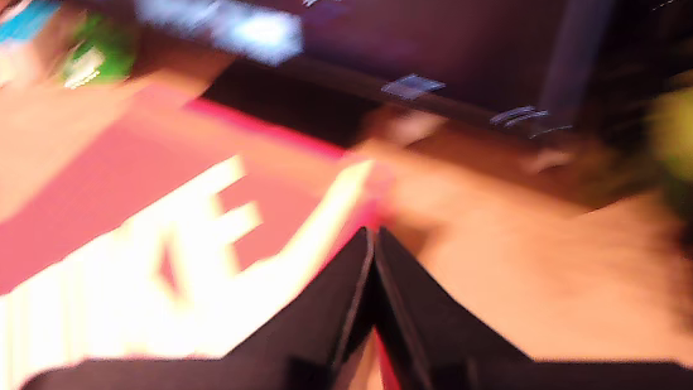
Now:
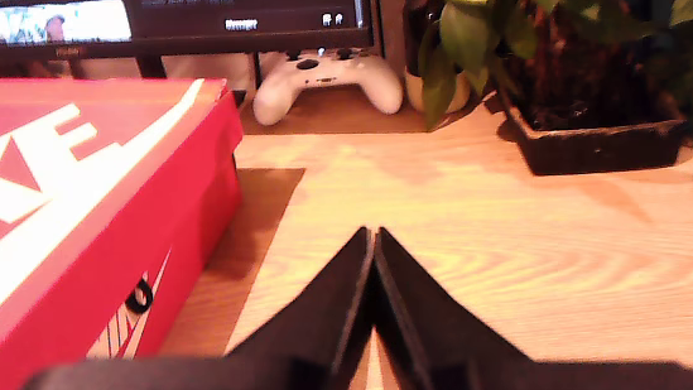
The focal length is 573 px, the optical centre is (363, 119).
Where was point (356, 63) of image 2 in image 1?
hidden
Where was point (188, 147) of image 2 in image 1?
hidden
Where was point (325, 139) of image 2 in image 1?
[471, 183]
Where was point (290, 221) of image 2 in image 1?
hidden
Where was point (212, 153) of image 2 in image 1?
hidden
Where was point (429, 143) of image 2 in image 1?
[587, 233]
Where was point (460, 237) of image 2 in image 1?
out of view
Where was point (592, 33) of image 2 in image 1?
out of view
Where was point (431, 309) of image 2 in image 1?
on the gripper
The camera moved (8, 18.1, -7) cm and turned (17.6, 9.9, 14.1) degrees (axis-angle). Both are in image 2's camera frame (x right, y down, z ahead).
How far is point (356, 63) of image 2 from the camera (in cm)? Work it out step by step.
Match in image 1: hidden, so can't triangulate
Depth: about 60.7 cm
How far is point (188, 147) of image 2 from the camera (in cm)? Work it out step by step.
Match in image 1: hidden, so can't triangulate
Depth: about 37.1 cm
